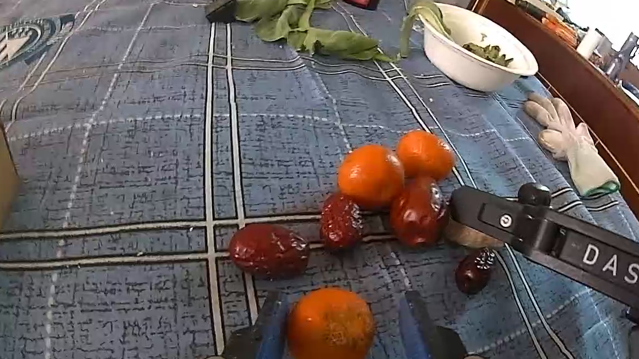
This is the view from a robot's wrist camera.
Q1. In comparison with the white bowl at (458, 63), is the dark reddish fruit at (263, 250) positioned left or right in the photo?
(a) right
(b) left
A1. (b)

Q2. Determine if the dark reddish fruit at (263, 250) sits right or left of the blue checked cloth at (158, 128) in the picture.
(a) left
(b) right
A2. (b)

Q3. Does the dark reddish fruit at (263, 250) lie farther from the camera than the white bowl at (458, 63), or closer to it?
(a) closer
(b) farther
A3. (a)

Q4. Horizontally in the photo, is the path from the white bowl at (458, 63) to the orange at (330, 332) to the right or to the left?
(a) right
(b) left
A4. (b)

